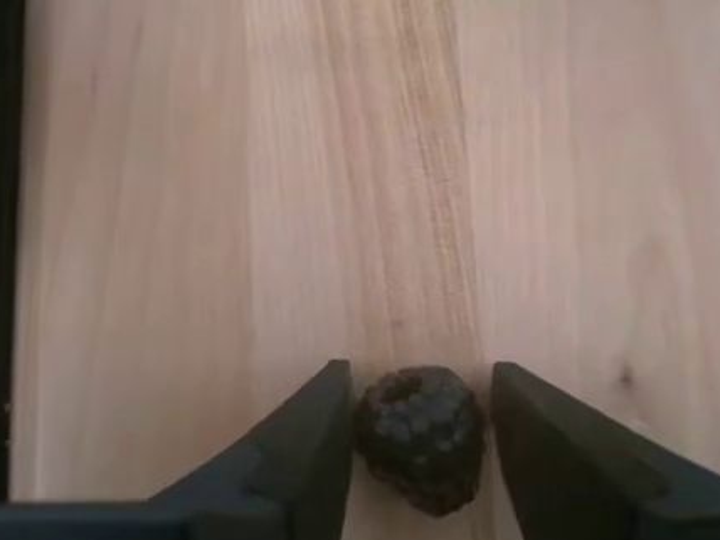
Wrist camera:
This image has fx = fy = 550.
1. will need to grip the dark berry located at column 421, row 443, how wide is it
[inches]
0.8 in
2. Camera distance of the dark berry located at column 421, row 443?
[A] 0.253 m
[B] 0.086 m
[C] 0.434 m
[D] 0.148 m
[B] 0.086 m
